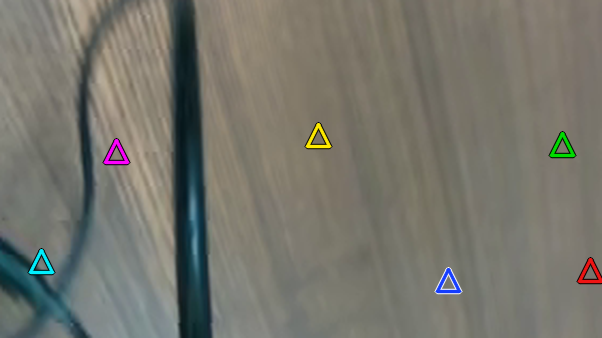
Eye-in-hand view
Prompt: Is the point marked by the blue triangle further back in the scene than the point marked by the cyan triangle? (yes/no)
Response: yes

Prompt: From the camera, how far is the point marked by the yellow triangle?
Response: approximately 291 millimetres

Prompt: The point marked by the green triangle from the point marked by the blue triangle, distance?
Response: approximately 98 millimetres

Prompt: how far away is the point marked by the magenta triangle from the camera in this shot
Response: approximately 239 millimetres

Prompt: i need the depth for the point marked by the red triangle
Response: approximately 440 millimetres

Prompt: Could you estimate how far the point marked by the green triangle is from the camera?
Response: approximately 391 millimetres

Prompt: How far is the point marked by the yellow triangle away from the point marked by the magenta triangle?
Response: approximately 88 millimetres

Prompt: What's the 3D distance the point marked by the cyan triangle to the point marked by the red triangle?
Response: approximately 334 millimetres

